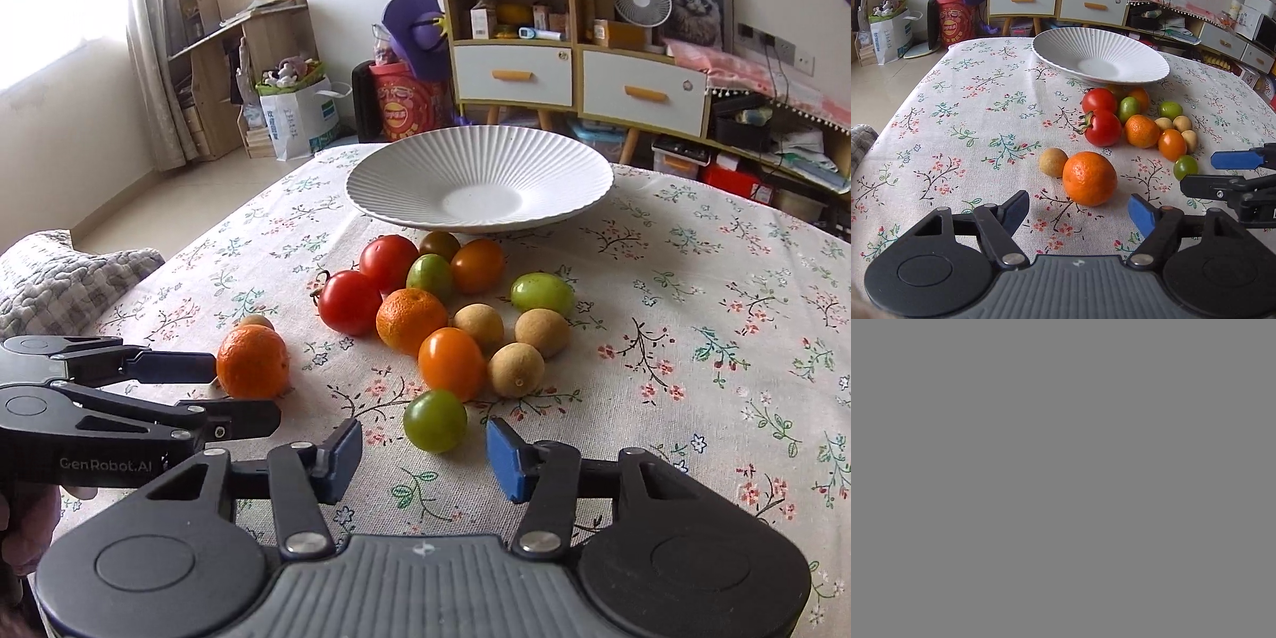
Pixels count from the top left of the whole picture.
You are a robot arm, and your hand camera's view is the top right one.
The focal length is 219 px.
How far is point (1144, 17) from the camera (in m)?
1.019
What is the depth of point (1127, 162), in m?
0.205
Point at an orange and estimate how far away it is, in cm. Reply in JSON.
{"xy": [1089, 178], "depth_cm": 14.6}
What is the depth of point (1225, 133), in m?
0.271
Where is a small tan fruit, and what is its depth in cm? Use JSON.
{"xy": [1053, 163], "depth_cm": 17.0}
